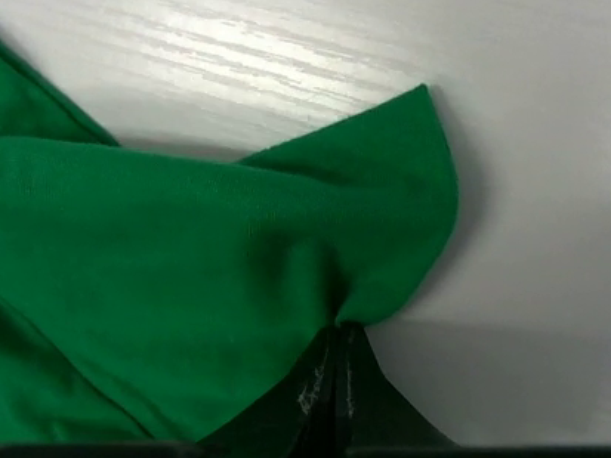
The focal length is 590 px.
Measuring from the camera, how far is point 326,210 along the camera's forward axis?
132 mm

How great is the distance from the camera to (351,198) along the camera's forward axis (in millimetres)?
130

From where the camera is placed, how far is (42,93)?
6.58 inches

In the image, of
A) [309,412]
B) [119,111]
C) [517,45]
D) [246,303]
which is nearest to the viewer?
[309,412]

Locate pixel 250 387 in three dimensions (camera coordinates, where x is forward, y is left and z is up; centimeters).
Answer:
(15.1, 1.4, -4.1)

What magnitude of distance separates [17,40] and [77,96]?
25 mm

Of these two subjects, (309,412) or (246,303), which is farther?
(246,303)

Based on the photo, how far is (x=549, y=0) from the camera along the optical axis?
119 mm

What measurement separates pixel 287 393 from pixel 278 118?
7.5cm

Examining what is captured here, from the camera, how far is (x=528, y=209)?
12.8 centimetres

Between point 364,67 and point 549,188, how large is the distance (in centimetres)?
5.0

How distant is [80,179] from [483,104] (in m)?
0.10

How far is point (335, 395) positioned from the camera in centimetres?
9.8

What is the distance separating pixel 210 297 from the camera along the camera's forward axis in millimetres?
148

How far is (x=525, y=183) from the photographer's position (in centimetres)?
12.7

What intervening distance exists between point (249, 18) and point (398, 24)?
38 mm

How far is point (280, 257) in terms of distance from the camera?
0.14 m

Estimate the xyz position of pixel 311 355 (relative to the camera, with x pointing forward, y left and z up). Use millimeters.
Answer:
(120, -1, -26)

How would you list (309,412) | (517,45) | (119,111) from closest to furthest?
(309,412)
(517,45)
(119,111)

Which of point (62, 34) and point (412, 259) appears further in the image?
point (62, 34)

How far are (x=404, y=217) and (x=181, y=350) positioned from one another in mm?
69

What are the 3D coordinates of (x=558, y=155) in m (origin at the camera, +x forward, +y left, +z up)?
(0.124, -0.055, 0.016)

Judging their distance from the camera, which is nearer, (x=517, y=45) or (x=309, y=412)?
(x=309, y=412)
